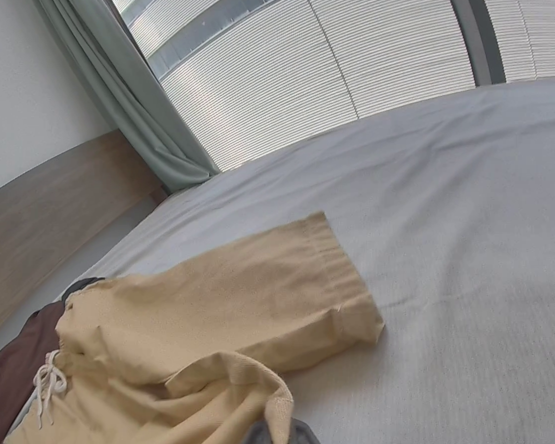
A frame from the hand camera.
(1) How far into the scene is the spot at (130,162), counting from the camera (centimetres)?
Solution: ~126.6 cm.
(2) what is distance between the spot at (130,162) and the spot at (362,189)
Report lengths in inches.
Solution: ~51.1 in.
